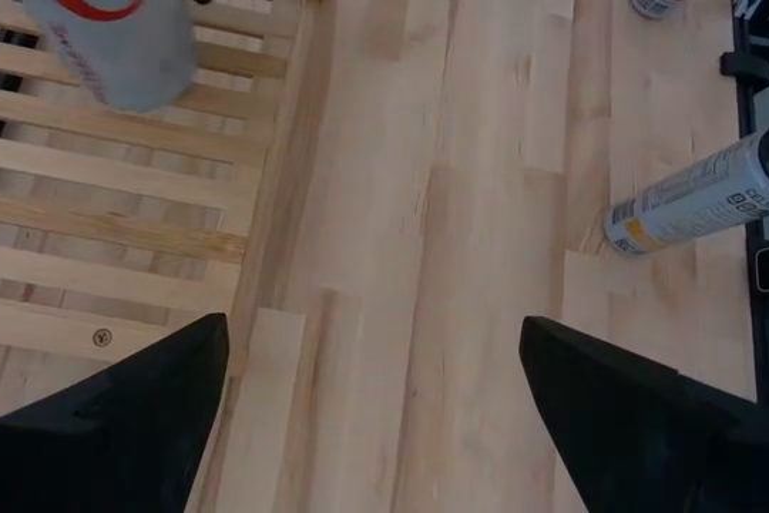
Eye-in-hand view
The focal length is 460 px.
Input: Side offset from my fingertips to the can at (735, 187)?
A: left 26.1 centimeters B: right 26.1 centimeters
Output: B
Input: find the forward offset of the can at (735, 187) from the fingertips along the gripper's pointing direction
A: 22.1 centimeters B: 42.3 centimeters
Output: A
